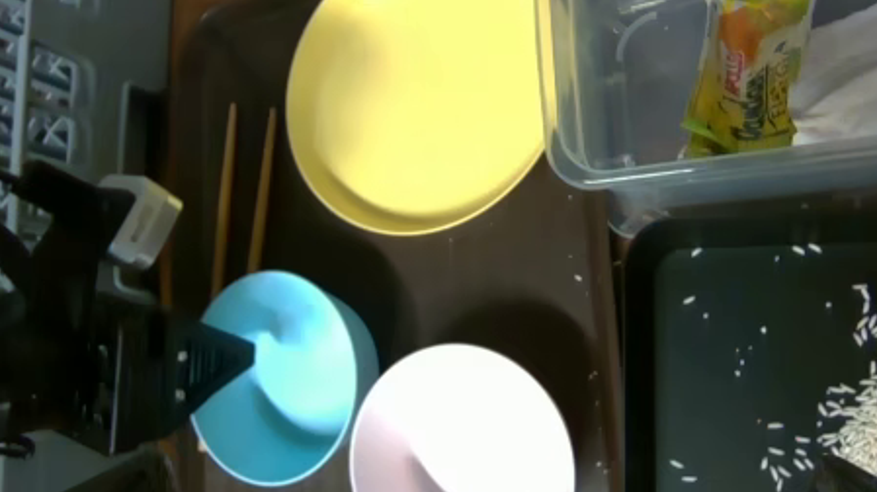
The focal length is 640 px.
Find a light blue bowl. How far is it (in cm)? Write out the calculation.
Location: (274, 420)
Opposite edges: (225, 469), (319, 292)
Size in pixels = sqrt((319 - 225)**2 + (469 - 292)**2) = 200 px
Real size ~ 11.3 cm
Distance = focal length * real size / size in pixels = 640 * 11.3 / 200 = 36.2 cm
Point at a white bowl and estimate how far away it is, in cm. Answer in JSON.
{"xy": [459, 448], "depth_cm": 35.5}
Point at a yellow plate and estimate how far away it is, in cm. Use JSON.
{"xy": [413, 106], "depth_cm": 38.9}
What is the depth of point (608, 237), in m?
0.336
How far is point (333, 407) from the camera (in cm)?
39.0
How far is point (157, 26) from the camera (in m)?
0.475
